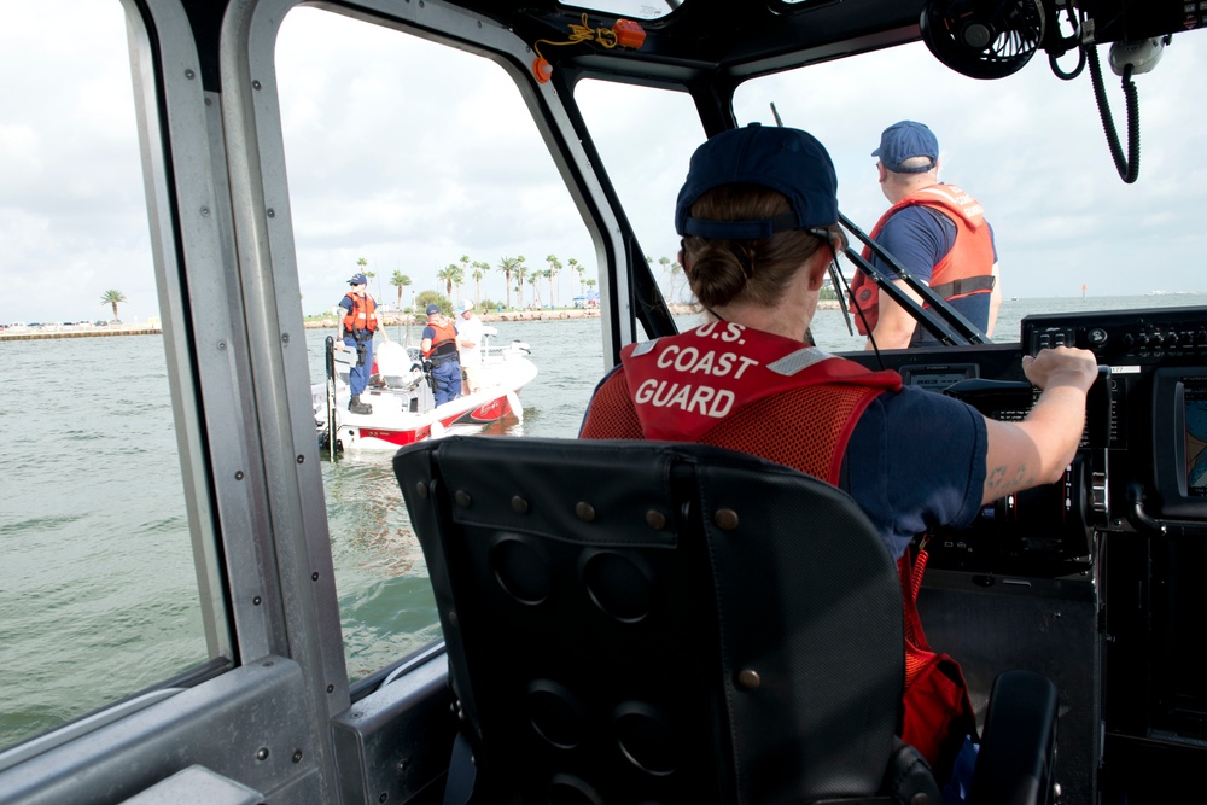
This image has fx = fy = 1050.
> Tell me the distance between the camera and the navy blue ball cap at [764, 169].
143 centimeters
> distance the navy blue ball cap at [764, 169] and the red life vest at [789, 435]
39 centimeters
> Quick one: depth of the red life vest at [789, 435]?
128 centimeters
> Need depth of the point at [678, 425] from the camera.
134 centimeters
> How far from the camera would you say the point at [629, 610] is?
123 centimeters
